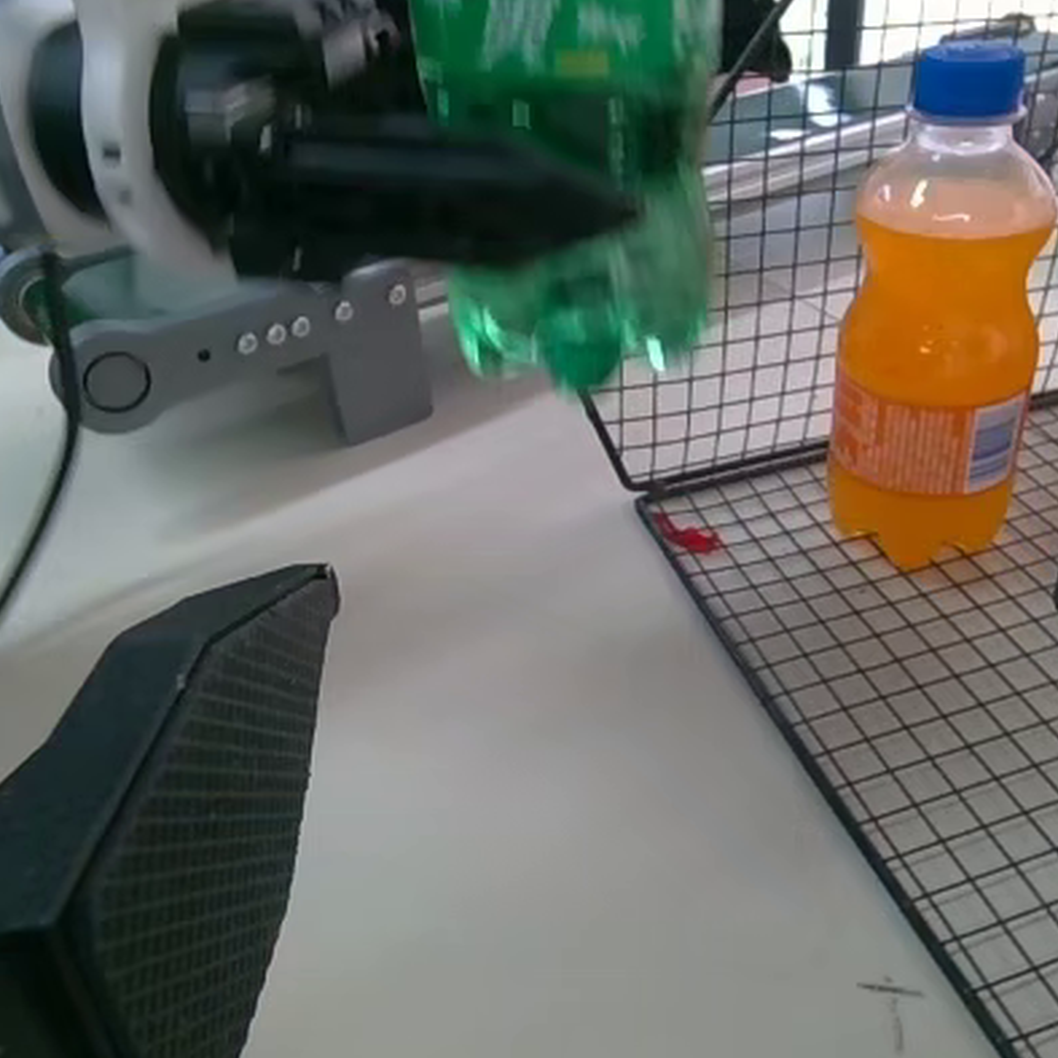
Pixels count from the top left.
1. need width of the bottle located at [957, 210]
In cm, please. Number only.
5.1
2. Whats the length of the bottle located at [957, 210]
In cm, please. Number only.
15.8
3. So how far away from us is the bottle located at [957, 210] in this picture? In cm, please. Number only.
29.2
